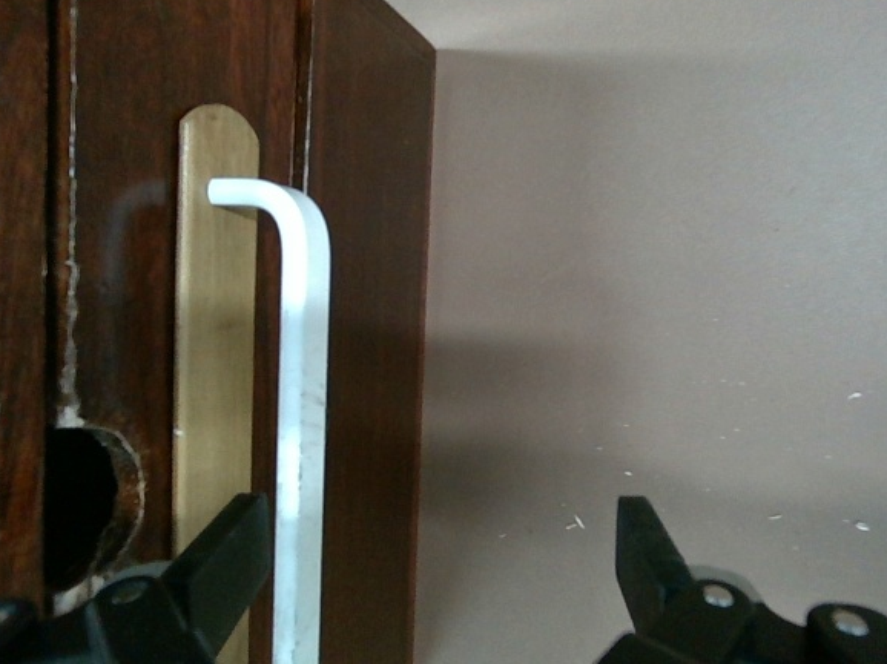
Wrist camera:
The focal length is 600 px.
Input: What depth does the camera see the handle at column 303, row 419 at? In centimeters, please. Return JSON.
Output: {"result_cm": 15.3}
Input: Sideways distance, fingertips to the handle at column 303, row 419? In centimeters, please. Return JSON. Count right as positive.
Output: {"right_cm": -3.5}
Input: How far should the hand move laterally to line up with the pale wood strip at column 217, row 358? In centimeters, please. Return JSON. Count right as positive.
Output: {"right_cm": -6.4}
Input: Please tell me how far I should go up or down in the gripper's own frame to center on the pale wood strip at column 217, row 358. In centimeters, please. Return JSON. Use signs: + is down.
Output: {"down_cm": -4.6}
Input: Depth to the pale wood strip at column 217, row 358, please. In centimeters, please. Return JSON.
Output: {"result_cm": 16.9}
